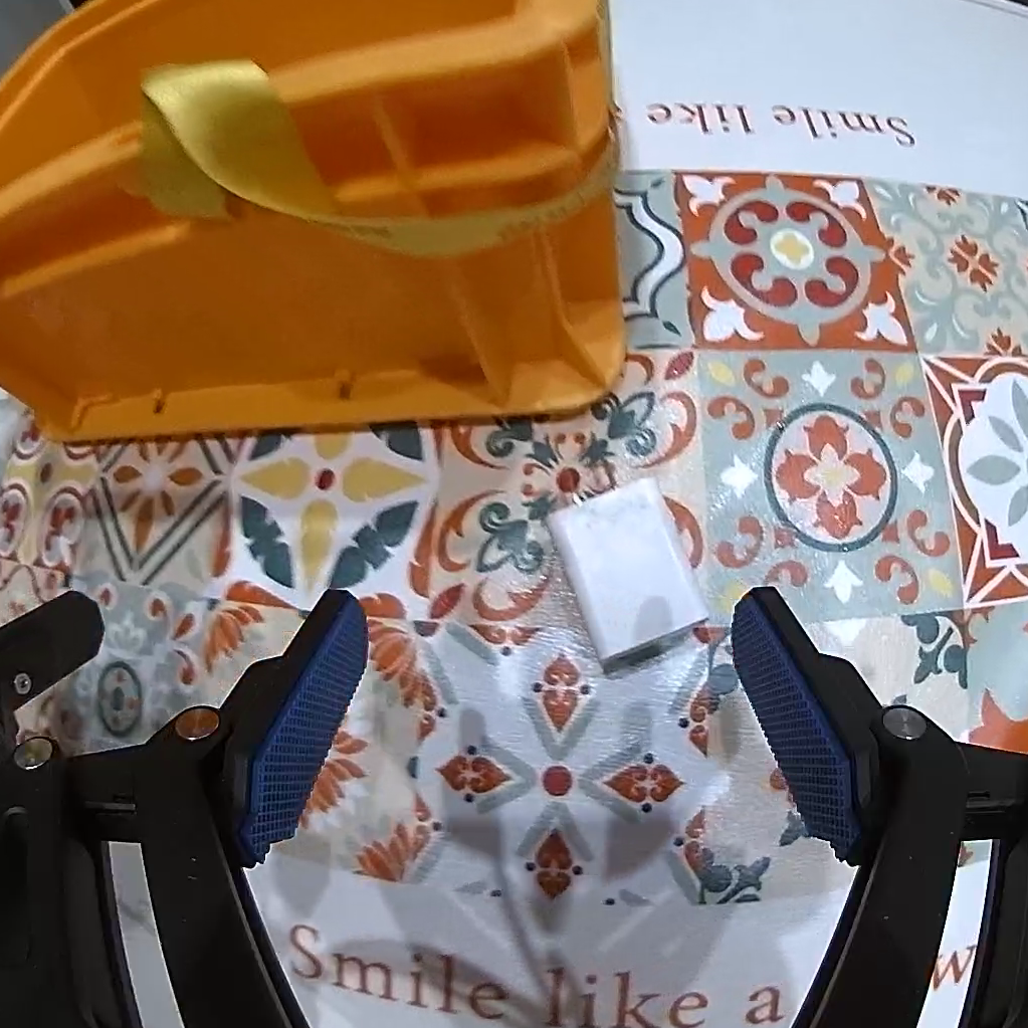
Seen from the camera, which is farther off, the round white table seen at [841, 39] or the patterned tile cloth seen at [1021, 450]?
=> round white table
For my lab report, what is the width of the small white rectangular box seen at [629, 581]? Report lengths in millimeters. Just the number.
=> 33
